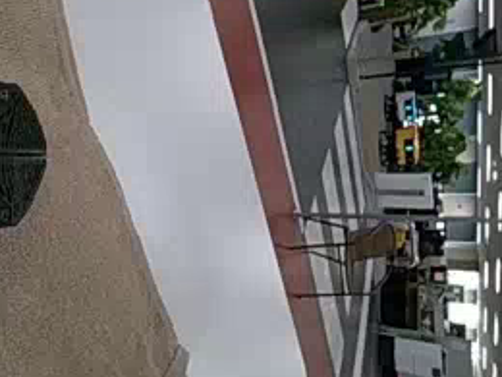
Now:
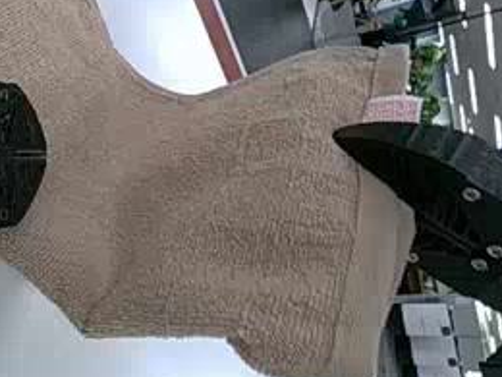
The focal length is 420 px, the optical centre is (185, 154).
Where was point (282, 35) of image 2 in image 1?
[315, 50]
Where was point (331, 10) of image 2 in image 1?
[369, 31]
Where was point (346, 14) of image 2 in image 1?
[385, 37]
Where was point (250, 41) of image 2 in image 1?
[280, 51]
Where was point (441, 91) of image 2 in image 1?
[470, 129]
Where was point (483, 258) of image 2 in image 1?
out of view
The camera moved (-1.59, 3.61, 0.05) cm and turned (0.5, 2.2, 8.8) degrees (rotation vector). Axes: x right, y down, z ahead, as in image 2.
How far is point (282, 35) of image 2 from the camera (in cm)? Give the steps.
Match in image 1: (315, 50)
Lens distortion: small
Without the rotation = (315, 50) rotated by (-0.5, -2.2, -8.8) degrees = (280, 38)
Parallax in y = 38 - 35 = 3 px, too small to triangulate
Depth ≈ 473.2 cm
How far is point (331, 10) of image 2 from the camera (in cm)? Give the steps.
Match in image 1: (369, 31)
Lens distortion: small
Without the rotation = (369, 31) rotated by (-0.5, -2.2, -8.8) degrees = (329, 12)
Parallax in x = 329 - 331 = -2 px, too small to triangulate
Depth ≈ 836.8 cm
